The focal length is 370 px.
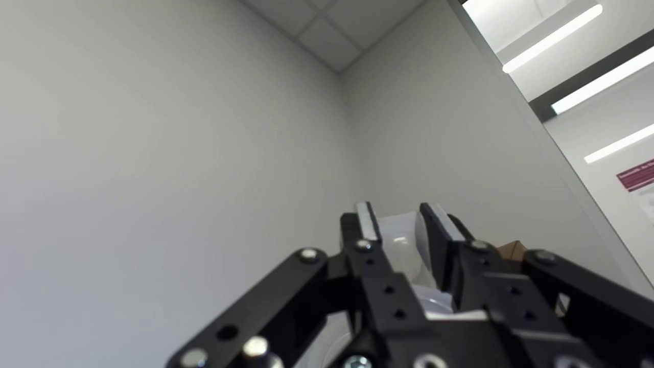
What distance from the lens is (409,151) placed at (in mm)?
1218

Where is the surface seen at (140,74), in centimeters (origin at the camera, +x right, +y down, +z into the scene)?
(-34.3, -20.1, 69.1)

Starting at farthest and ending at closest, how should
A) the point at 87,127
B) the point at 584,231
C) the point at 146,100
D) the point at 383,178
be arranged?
the point at 383,178 → the point at 584,231 → the point at 146,100 → the point at 87,127

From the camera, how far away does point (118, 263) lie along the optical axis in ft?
1.579

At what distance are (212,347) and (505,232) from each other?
101.6cm

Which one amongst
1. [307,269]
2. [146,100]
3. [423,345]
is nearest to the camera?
[423,345]

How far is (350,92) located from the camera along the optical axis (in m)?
1.477

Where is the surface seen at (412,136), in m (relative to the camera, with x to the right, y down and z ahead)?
(0.280, -0.157, 1.227)

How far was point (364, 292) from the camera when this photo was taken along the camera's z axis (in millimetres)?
98

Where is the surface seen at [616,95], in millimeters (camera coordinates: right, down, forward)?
(1769, -539, 2290)

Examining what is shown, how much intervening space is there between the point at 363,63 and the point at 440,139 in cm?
51.9

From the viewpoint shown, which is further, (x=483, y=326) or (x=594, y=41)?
(x=594, y=41)

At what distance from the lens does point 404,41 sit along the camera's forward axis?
54.36 inches

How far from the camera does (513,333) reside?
0.082 metres

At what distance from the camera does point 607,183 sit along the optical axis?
2.202m

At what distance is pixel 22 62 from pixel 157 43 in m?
0.296

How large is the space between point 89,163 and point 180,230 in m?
0.155

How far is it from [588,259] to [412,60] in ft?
2.699

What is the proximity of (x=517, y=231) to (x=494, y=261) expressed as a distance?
0.950m

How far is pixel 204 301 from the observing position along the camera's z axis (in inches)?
21.64

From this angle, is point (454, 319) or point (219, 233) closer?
point (454, 319)

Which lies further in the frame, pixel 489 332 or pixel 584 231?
pixel 584 231

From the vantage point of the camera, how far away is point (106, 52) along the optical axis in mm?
652
